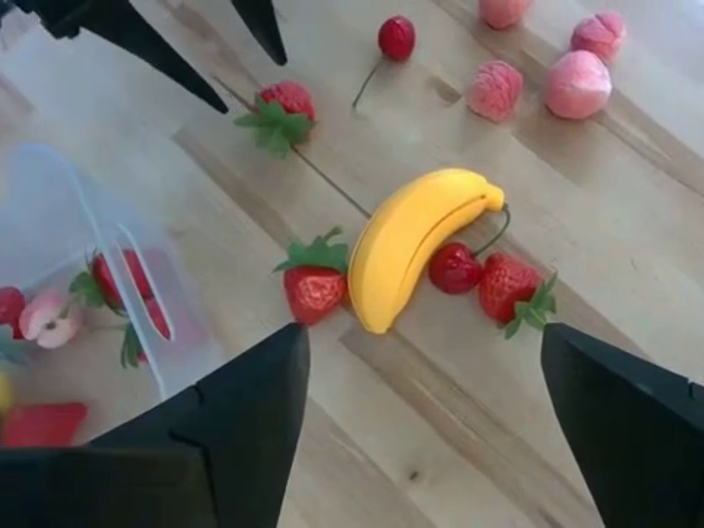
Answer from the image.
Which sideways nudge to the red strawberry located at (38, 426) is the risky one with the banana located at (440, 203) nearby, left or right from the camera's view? right
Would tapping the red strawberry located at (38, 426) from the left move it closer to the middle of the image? yes
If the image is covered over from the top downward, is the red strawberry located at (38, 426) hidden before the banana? no
